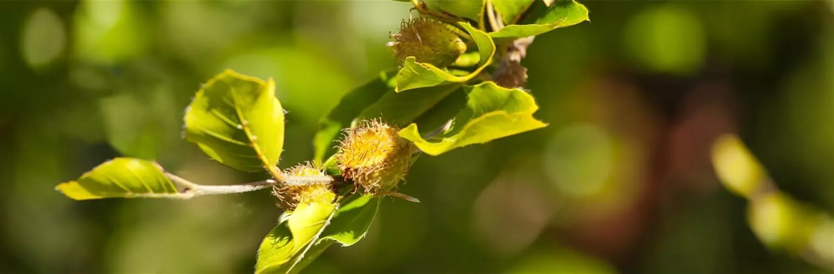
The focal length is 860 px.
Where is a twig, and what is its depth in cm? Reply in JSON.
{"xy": [215, 189], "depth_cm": 21.7}
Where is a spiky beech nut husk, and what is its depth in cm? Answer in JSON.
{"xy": [427, 42], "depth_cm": 22.5}
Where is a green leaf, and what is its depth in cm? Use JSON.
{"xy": [483, 118], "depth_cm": 18.7}
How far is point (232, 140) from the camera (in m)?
0.21
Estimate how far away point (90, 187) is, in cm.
21.6
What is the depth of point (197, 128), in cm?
20.9
